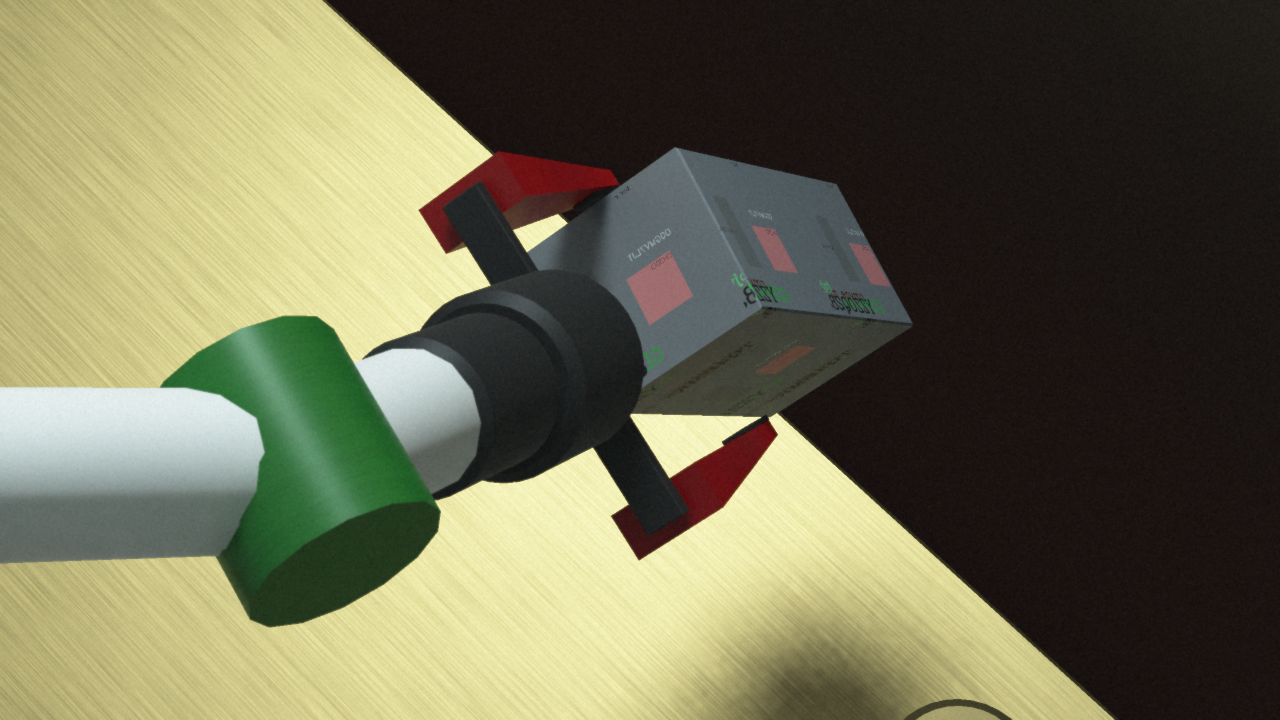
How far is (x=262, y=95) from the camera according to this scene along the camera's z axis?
131.1 centimetres

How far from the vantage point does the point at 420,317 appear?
1.258m

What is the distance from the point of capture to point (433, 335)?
0.726m

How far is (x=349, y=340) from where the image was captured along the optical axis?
49.43 inches

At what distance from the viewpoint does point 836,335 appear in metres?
0.967

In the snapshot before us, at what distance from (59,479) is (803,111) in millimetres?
934

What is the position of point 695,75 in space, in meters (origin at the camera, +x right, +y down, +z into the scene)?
(0.035, -0.177, 1.588)

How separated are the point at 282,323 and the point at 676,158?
28.0 cm

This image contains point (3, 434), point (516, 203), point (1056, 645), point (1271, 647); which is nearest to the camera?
point (3, 434)

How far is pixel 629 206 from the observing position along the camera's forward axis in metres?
0.912

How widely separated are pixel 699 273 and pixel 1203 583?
736 millimetres

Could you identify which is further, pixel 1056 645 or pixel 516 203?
pixel 1056 645

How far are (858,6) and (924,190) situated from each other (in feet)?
0.487

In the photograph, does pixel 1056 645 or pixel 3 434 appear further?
pixel 1056 645

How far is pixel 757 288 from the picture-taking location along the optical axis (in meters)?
0.892

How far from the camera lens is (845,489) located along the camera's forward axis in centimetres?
121.1

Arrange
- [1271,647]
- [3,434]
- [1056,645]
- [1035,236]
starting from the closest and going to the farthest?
[3,434] → [1035,236] → [1271,647] → [1056,645]

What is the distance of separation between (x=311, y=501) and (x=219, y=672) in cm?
59.0

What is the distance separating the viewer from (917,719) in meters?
1.042

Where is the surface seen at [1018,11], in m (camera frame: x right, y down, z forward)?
(0.177, -0.163, 1.191)

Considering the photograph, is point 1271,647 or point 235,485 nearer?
point 235,485

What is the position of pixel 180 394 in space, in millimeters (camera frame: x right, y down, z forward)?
(-115, 9, 634)
